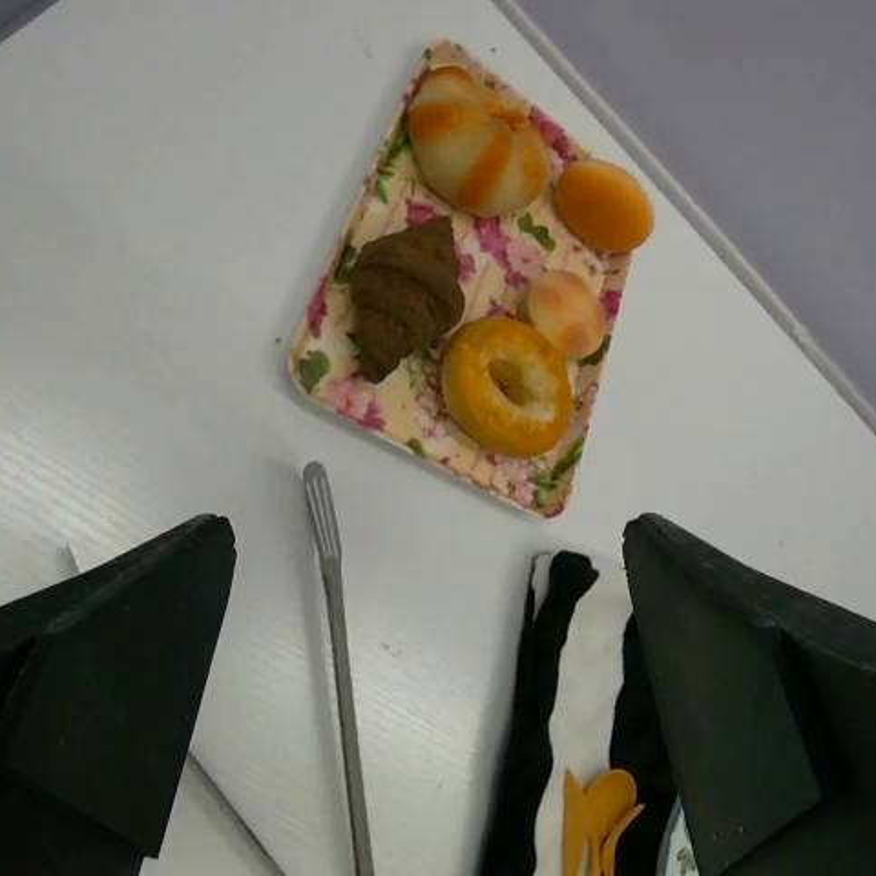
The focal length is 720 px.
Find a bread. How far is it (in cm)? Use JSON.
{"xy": [480, 154], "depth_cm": 45.3}
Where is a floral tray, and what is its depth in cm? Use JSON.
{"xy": [506, 254], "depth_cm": 50.9}
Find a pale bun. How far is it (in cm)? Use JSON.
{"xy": [563, 305], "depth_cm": 48.3}
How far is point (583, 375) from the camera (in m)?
0.527
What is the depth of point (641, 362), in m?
0.571
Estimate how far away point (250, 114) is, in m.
0.430
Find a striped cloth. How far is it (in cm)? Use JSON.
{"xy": [583, 703], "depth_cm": 47.0}
